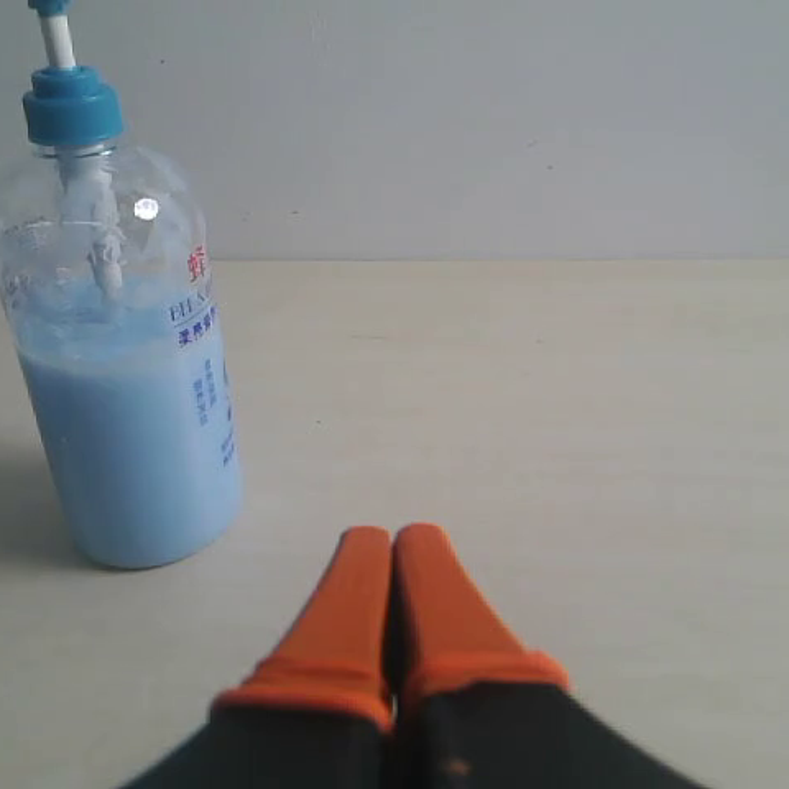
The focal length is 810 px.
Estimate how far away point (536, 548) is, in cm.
38.8
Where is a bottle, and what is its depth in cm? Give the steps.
Location: (130, 395)
Opposite edges: (4, 308), (205, 252)
Apparent size = sqrt((205 - 4)^2 + (308 - 252)^2) = 209 px
Real size: about 8.2 cm
Depth = focal length * real size / apparent size = 810 * 8.2 / 209 = 31.8 cm
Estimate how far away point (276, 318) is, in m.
0.602
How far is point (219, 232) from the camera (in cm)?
68.4
